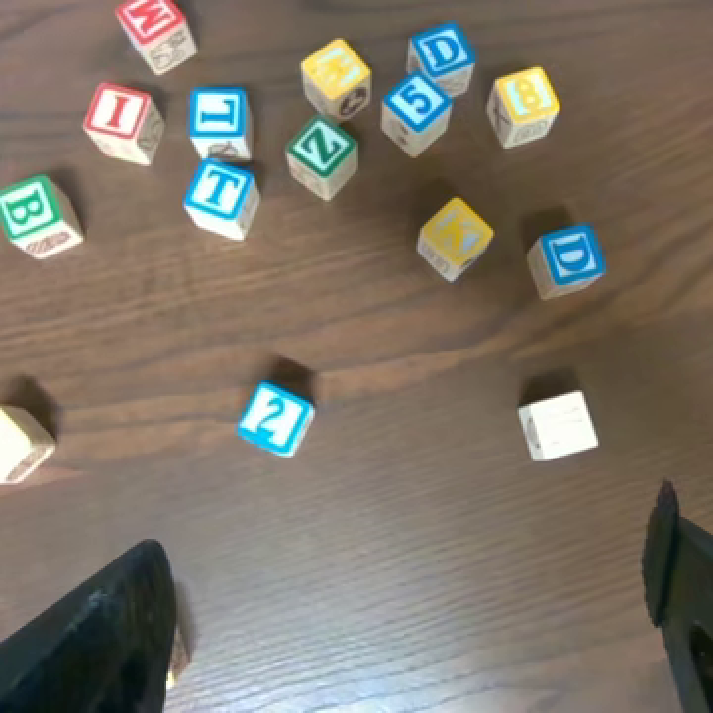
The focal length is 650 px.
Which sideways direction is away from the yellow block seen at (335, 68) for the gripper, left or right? Right.
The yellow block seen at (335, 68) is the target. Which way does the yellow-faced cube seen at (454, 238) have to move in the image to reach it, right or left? Left.
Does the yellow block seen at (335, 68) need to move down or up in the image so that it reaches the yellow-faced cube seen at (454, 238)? Down.
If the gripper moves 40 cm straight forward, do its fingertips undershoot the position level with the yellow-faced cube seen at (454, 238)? Nope.
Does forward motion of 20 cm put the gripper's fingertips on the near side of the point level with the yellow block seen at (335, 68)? Yep.
